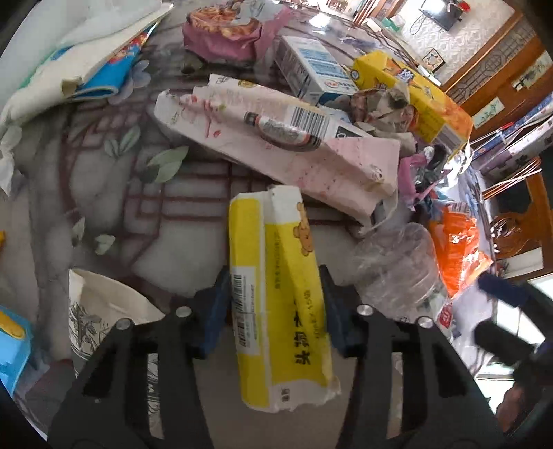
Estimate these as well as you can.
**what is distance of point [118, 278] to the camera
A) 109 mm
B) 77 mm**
A)

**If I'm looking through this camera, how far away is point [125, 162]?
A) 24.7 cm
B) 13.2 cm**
B)

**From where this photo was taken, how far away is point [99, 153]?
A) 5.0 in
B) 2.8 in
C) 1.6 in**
A)

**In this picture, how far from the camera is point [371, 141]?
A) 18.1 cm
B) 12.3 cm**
B)

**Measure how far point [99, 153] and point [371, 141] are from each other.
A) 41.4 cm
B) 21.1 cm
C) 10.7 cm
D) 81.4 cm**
B)

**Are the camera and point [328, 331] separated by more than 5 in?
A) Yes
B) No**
B)

